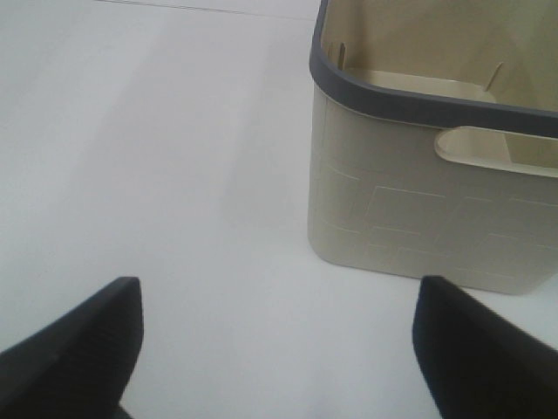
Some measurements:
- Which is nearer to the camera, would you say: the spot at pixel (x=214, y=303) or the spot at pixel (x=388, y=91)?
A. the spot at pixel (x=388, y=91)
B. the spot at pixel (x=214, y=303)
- A
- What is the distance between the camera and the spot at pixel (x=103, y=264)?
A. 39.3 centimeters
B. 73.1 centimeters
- A
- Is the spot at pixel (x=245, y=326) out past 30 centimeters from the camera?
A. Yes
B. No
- A
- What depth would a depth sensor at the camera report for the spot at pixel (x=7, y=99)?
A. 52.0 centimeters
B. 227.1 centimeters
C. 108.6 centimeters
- A
